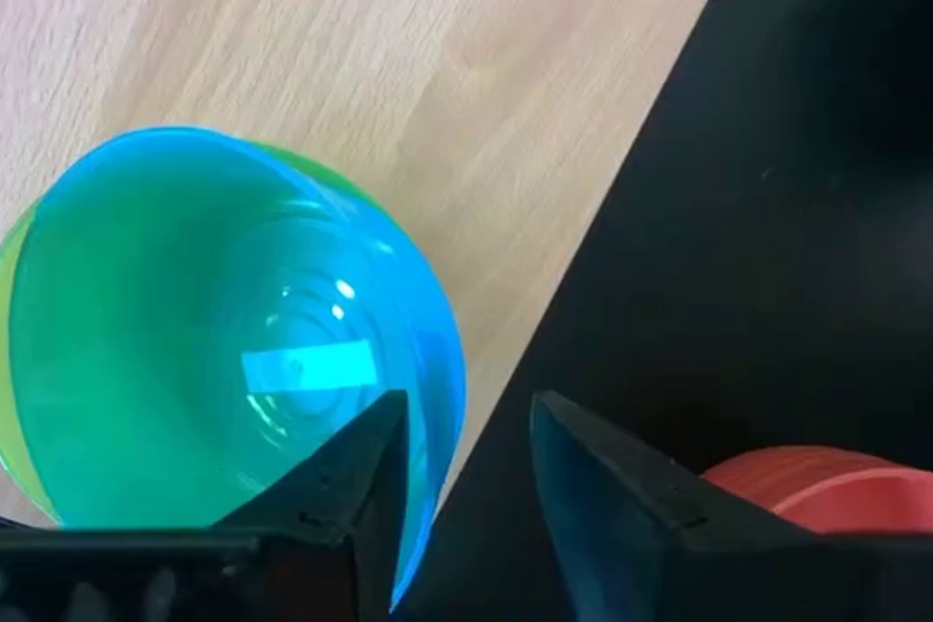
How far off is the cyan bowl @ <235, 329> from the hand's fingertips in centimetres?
The gap is 9.4 cm.
